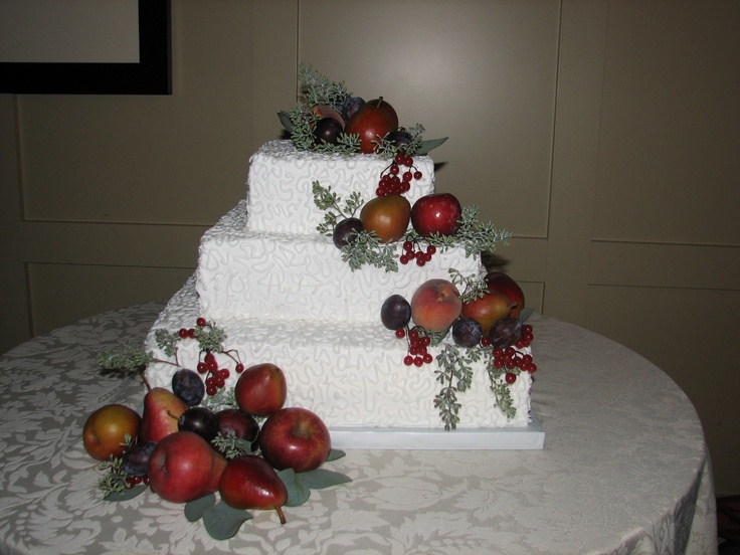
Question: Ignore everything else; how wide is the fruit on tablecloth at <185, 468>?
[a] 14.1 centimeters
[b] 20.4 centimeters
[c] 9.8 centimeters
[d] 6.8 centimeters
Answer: d

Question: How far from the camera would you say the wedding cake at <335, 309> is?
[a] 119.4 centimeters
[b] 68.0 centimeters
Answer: a

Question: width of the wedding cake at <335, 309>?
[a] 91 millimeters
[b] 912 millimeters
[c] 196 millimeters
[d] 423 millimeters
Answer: d

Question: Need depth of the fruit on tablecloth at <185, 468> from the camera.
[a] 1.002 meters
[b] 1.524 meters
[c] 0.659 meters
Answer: a

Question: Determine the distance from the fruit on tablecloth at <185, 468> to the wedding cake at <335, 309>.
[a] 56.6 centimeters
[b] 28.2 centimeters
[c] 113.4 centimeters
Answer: b

